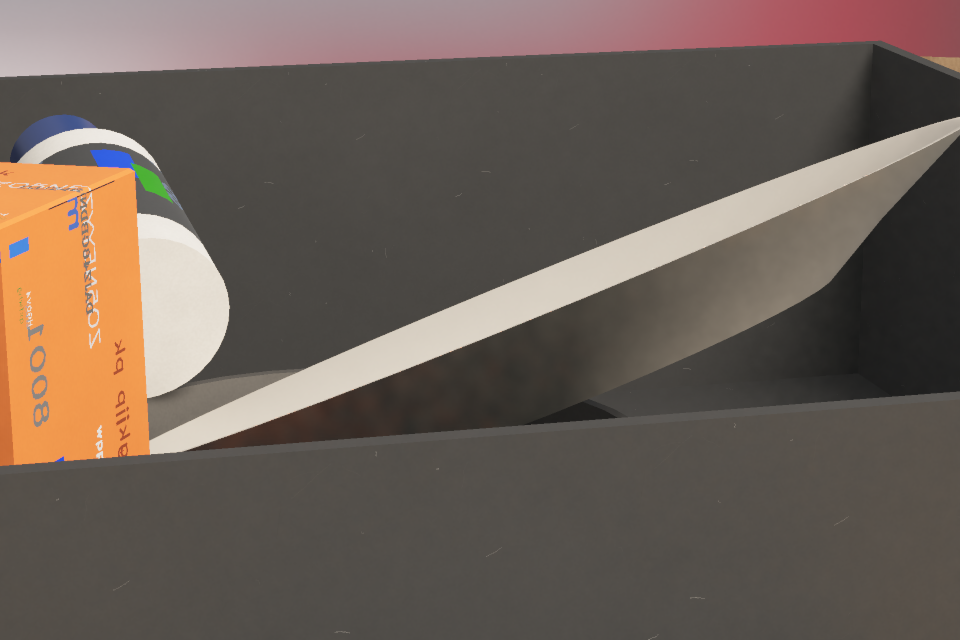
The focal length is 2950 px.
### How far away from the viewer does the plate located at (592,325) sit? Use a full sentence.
In this image, the depth of the plate located at (592,325) is roughly 25.2 inches.

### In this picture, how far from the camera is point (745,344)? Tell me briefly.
The distance between the lens and point (745,344) is 40.2 inches.

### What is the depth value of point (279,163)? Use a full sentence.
From the look of it, point (279,163) is 37.6 inches from the camera.

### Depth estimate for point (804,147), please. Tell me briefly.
In camera coordinates, point (804,147) has a depth of 39.7 inches.

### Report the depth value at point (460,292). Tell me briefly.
Point (460,292) has a depth from the camera of 38.8 inches.

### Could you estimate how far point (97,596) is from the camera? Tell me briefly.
The camera is separated from point (97,596) by 21.9 inches.

